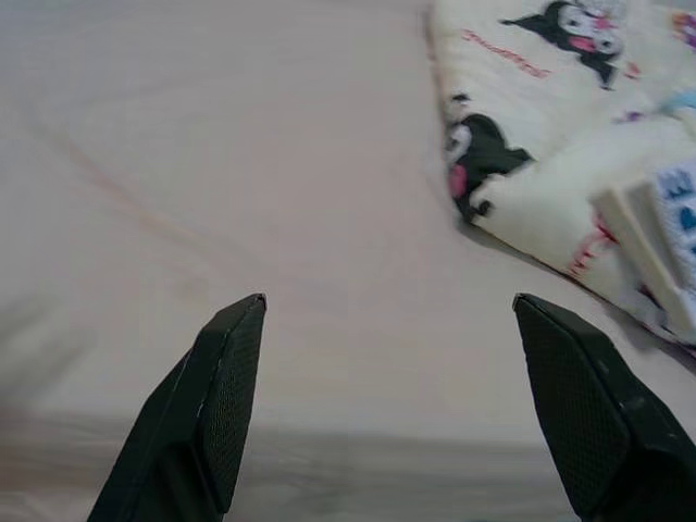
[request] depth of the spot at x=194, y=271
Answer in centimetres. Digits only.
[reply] 41.1
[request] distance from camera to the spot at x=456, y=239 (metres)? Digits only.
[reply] 0.479
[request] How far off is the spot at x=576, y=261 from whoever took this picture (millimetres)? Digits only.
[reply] 429
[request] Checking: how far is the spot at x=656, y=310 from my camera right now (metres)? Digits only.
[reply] 0.396
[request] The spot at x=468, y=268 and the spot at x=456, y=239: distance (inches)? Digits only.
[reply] 1.5
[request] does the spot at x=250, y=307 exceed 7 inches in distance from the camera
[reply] no
